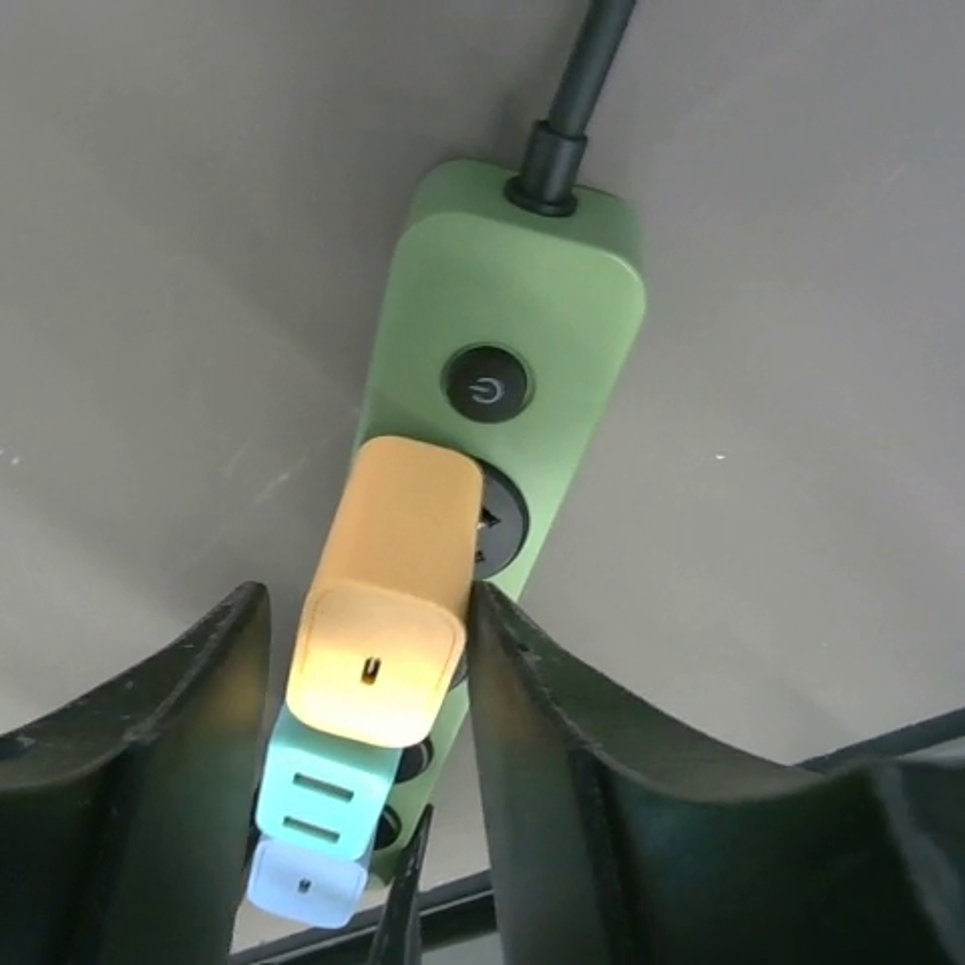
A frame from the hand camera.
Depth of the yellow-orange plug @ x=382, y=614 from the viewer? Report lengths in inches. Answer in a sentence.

The range from the camera to the yellow-orange plug @ x=382, y=614 is 5.2in.

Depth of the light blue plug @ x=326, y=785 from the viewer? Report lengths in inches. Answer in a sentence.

The range from the camera to the light blue plug @ x=326, y=785 is 6.4in.

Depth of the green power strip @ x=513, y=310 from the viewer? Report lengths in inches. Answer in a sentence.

The range from the camera to the green power strip @ x=513, y=310 is 5.6in.

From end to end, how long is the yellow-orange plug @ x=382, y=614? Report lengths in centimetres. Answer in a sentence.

The real-world length of the yellow-orange plug @ x=382, y=614 comes to approximately 5.8cm.

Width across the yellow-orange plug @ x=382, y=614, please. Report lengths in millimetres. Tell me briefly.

The real width of the yellow-orange plug @ x=382, y=614 is roughly 26mm.

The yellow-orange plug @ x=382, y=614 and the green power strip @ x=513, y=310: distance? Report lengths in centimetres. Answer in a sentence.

The actual distance between the yellow-orange plug @ x=382, y=614 and the green power strip @ x=513, y=310 is close to 5.9cm.

